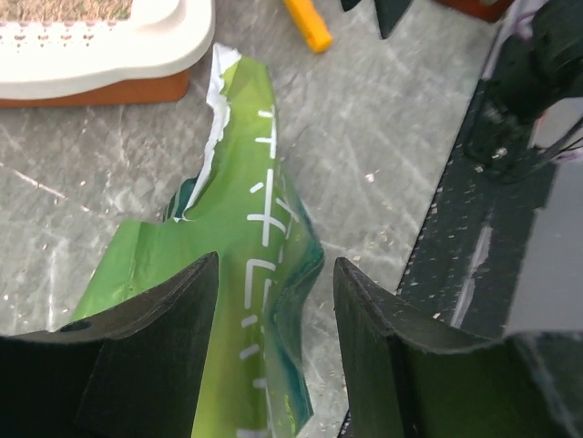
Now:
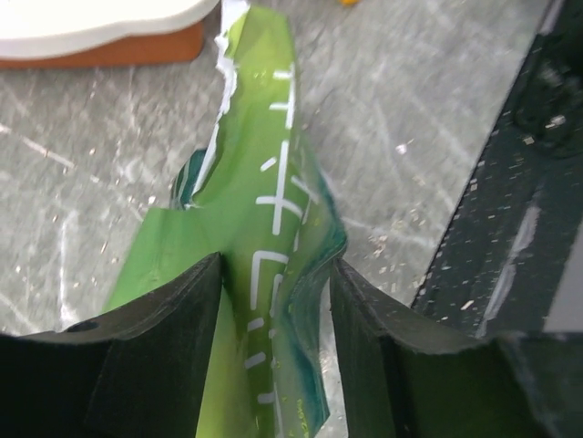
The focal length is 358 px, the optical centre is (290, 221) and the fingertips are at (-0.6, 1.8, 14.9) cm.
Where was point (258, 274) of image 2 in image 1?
[251, 278]
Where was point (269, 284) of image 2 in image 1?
[260, 287]
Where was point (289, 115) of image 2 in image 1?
[272, 147]
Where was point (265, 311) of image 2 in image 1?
[258, 310]
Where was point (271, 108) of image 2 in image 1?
[257, 140]
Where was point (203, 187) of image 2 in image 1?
[196, 203]
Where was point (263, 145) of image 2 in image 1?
[251, 171]
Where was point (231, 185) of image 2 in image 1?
[222, 203]
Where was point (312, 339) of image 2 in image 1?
[295, 349]
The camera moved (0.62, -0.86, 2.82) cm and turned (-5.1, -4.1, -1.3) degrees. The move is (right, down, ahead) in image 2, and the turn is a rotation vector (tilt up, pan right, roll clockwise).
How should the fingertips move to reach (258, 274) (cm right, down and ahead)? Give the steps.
In image 1: (251, 278)
Lens distortion: small
Without the rotation = (251, 278) rotated by (5.1, 4.1, 1.3) degrees = (276, 245)
Disparity in y = 245 - 274 = -29 px
Pixels from centre = 245 - 221 = 24 px
Depth = (focal length * move down - pixels from centre * move ahead) / disparity = (358 * (-0.86) - 24 * 2.82) / (-29) = (-307.88 - 67.68) / (-29) = -375.56 / (-29) = 13.0 cm
Right of the camera = (x - centre x) * depth / focal length = (258 - 290) * 13.0 / 358 = -1.2 cm
Down from the camera = (y - centre y) * depth / focal length = (274 - 221) * 13.0 / 358 = 1.9 cm
From the fingertips = (right, down, depth) - fingertips = (-1.2, 1.9, 13.0) - (-0.6, 1.8, 14.9) = (-0.6, 0.1, -1.9) cm
Between the fingers? maybe
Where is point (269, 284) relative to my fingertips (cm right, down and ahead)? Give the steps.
In image 1: (260, 287)
Lens distortion: small
Without the rotation = (260, 287) rotated by (5.1, 4.1, 1.3) degrees = (285, 254)
Disparity in y = 254 - 284 = -30 px
Pixels from centre = 254 - 221 = 33 px
Depth = (focal length * move down - pixels from centre * move ahead) / disparity = (358 * (-0.86) - 33 * 2.82) / (-30) = (-307.88 - 93.06) / (-30) = -400.94 / (-30) = 13.4 cm
Right of the camera = (x - centre x) * depth / focal length = (269 - 290) * 13.4 / 358 = -0.8 cm
Down from the camera = (y - centre y) * depth / focal length = (284 - 221) * 13.4 / 358 = 2.4 cm
From the fingertips = (right, down, depth) - fingertips = (-0.8, 2.4, 13.4) - (-0.6, 1.8, 14.9) = (-0.2, 0.6, -1.5) cm
Between the fingers? yes
